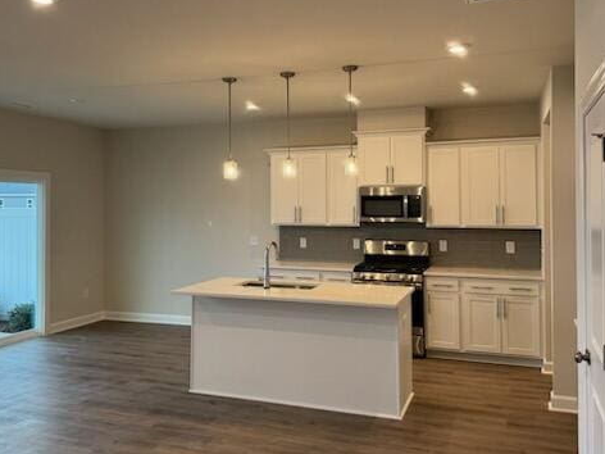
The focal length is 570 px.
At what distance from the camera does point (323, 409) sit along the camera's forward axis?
457 cm

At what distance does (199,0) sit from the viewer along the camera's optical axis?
2.99 meters

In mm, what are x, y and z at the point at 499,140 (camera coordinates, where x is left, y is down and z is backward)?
(-2068, -914, -5989)

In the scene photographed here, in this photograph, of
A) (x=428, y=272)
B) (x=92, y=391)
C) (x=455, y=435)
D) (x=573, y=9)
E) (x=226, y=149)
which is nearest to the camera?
(x=573, y=9)

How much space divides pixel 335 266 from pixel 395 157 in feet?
4.88

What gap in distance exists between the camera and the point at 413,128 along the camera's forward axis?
6214 mm

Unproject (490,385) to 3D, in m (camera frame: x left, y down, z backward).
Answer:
(-1.69, 1.42, -5.25)

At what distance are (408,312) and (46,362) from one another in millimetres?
3728

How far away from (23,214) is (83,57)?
3.44 m

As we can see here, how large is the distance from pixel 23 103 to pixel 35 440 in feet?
12.2

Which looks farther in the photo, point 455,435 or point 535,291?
point 535,291

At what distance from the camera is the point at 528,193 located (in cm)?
591

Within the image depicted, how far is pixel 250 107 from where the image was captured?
6329mm

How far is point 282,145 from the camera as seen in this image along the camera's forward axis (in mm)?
7214

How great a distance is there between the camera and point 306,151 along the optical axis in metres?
6.76

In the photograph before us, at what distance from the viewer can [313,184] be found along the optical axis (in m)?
6.75

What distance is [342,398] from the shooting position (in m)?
4.56

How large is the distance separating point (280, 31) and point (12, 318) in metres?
5.22

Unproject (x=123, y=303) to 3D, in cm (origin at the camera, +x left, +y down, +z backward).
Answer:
(257, 109, -811)

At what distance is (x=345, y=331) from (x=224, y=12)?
2576 millimetres

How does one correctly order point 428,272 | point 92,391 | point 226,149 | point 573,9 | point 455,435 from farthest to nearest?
point 226,149
point 428,272
point 92,391
point 455,435
point 573,9

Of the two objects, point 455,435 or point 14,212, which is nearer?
point 455,435

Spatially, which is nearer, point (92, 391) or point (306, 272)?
point (92, 391)
